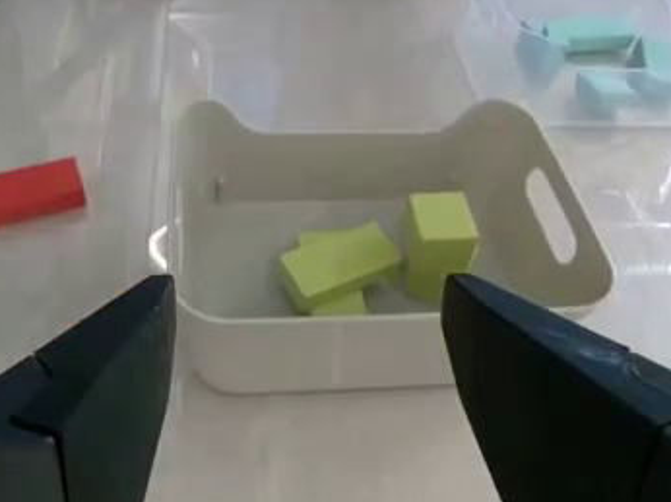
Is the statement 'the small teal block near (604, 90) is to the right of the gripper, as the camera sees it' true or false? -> true
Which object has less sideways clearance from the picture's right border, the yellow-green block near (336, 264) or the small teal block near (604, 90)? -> the small teal block
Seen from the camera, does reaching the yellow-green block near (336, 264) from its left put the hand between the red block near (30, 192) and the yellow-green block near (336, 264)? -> yes
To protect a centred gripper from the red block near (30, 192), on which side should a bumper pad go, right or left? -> left
